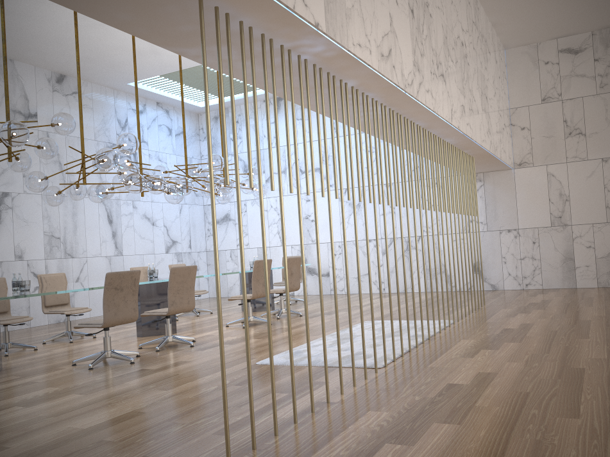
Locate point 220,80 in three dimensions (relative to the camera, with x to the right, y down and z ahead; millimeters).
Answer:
(-463, -810, 3128)

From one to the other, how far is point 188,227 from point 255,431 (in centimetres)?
1174

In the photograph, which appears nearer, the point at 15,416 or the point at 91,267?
the point at 15,416

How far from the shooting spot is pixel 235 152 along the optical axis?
3.20m

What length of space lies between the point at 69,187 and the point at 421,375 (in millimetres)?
5635

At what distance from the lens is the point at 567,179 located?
1126 centimetres

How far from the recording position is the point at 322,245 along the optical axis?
13.8 metres

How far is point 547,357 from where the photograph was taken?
5.00 metres

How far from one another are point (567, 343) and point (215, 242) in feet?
13.7

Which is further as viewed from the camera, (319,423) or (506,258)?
(506,258)

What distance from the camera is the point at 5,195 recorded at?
10345 mm

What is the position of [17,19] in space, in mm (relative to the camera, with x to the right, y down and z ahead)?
(-4500, -3275, 9005)

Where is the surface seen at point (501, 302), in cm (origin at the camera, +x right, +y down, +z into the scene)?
(330, 125, 950)

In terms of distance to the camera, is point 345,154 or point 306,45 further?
point 345,154

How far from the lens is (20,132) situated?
601 centimetres

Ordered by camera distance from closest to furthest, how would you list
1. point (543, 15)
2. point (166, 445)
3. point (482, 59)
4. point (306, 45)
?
point (166, 445)
point (306, 45)
point (482, 59)
point (543, 15)

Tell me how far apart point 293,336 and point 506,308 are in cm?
354

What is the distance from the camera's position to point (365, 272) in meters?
13.2

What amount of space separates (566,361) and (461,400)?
1.52 m

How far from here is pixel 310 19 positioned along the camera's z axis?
356 centimetres

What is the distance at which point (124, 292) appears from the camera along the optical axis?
6184 mm

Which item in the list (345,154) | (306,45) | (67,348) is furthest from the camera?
(67,348)

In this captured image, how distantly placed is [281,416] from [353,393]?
0.70 metres
